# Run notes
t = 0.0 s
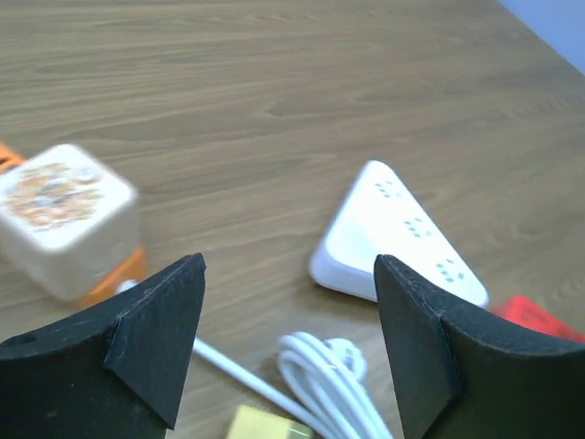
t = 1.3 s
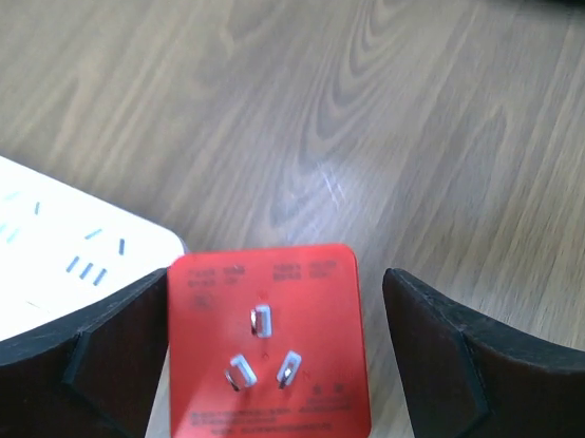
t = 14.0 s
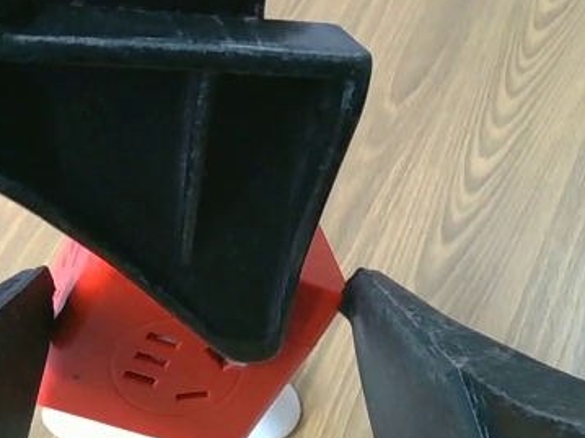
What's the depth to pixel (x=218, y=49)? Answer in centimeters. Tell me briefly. Maybe 9.0 cm.
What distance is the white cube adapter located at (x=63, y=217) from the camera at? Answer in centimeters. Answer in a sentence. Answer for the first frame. The white cube adapter located at (x=63, y=217) sits about 20.2 cm away.
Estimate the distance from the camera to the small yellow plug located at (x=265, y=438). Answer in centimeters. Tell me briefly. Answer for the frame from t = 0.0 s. Around 22.1 cm.
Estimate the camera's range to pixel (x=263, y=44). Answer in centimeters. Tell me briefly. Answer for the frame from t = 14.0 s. Approximately 9.3 cm.
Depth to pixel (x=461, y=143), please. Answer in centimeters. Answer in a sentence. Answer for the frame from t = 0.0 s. The depth is 45.5 cm.
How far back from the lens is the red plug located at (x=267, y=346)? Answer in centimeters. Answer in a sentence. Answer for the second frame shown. The depth is 12.3 cm.
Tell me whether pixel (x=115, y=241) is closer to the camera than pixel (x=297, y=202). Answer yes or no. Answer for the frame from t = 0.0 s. Yes.
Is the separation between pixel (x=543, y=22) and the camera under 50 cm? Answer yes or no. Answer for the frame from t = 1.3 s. Yes.
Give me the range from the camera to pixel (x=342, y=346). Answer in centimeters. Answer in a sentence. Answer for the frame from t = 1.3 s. The depth is 12.2 cm.
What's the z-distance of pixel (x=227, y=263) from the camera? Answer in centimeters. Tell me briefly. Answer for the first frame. 30.8 cm.
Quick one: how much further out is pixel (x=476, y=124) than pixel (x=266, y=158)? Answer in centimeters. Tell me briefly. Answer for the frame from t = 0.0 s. By about 10.5 cm.
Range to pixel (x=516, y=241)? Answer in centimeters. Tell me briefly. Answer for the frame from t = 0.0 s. Looks like 38.3 cm.
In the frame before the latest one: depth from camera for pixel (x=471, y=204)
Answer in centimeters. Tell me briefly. 19.3 cm or so.
